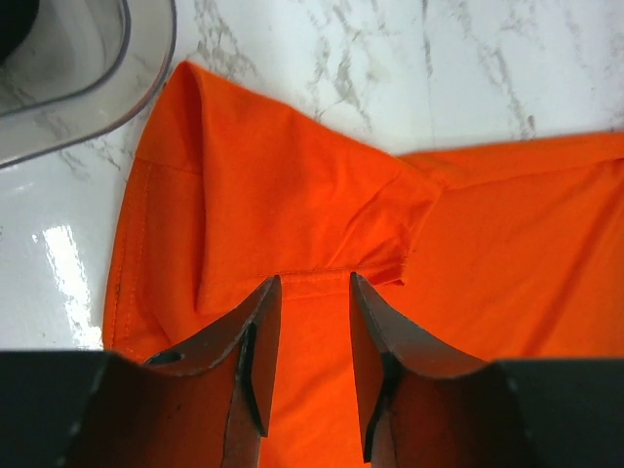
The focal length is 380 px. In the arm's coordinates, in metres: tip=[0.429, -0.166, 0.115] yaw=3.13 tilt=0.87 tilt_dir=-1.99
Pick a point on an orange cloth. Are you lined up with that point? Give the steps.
Orange cloth: at (492, 243)
Going straight down, the gripper lands at: (251, 253)
Gap right in the picture ≈ 0.217 m
Gap up in the picture ≈ -0.005 m, ignoring height (the point only appears above the landing spot because of the viewpoint)
Picture right, in the arm's axes = (cos(yaw), sin(yaw)) = (cos(3.13), sin(3.13)) = (-1.000, 0.012)
Picture up, in the arm's axes = (-sin(yaw), cos(yaw)) = (-0.012, -1.000)
Move = gap right × picture right + gap up × picture up = 0.217 × (-1.000, 0.012) + (-0.005) × (-0.012, -1.000) = (-0.217, 0.008) m
New position = tip + move = (0.429, -0.166) + (-0.217, 0.008) = (0.212, -0.158) m
Distance to move = √((-0.217)² + 0.008²) = 0.217 m
Lined up (within 0.02 m)? 0.217 ≥ 0.02, so no
